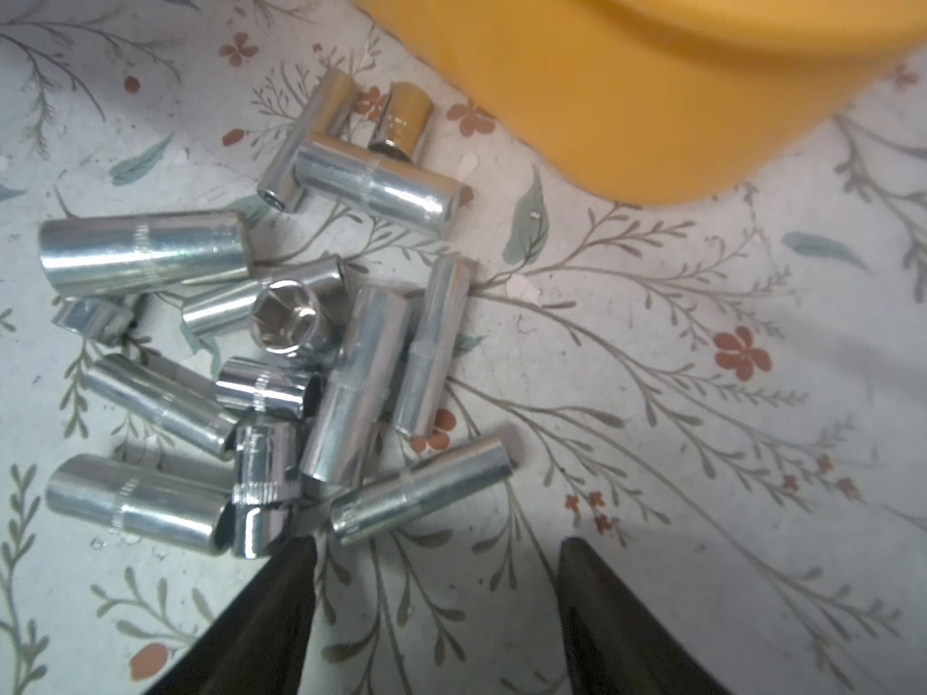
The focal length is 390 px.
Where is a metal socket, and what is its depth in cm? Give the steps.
Position in the image: (154, 505)
Edge pixels: (50, 478), (233, 526)
Span in the image = sqrt((233 - 50)^2 + (526 - 478)^2) = 189 px
Physical span: about 4.9 cm
Depth = focal length * physical span / span in the image = 390 * 4.9 / 189 = 10.1 cm
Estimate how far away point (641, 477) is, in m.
0.104
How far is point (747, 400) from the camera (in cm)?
10.6
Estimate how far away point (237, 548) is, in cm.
9.9
